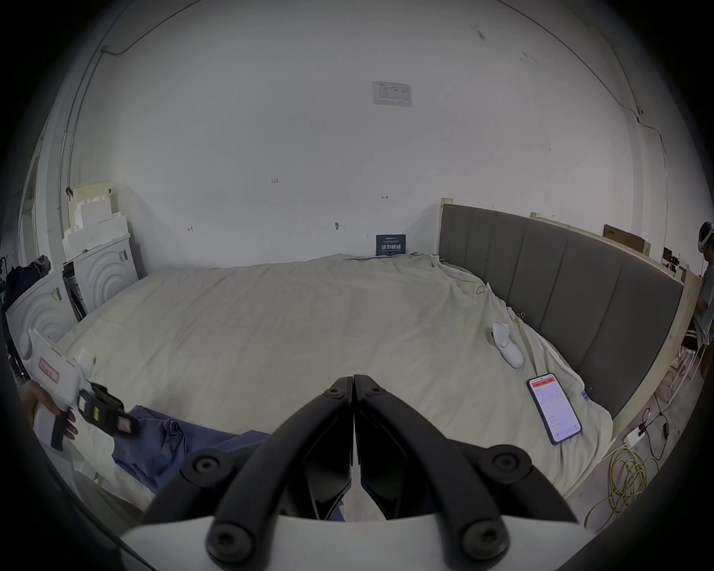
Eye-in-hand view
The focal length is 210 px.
**Question:** depth of point (383, 252)
Report lengths in cm.
**Answer:** 123.7 cm

**Question:** Can you tell how far point (346, 109) is from the camera? Report lengths in cm.
**Answer:** 88.4 cm

**Question:** Along the viewing direction, how far away is point (250, 237)? Report lengths in cm.
**Answer:** 113.8 cm

**Question:** For this image, determine the depth of point (437, 348). Report lengths in cm.
**Answer:** 46.0 cm

**Question:** Distance of point (423, 111) from the lens? Report lengths in cm.
**Answer:** 89.8 cm

**Question:** Ranking point (499, 167) and point (388, 347) by distance from the camera, which comes out farther?
**Answer:** point (499, 167)

